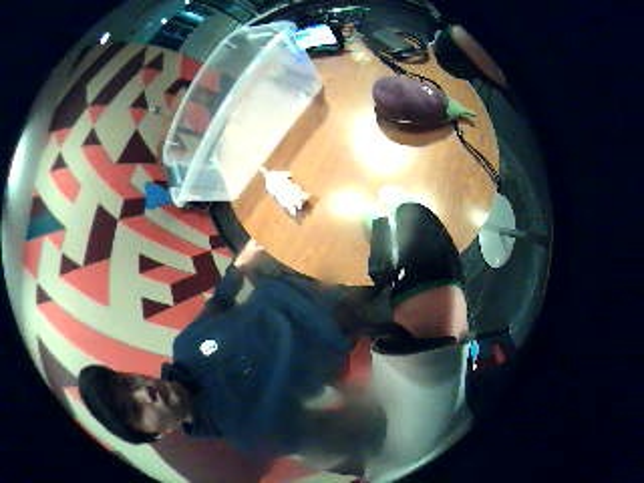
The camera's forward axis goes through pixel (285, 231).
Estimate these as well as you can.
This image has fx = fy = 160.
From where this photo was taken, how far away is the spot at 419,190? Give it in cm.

About 21.2 cm.

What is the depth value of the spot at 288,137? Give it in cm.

About 35.0 cm.

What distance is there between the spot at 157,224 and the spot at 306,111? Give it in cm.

About 216.1 cm.

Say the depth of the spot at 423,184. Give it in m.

About 0.207 m.

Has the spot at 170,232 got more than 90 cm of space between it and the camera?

Yes.

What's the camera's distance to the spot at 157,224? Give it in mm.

About 1645 mm.

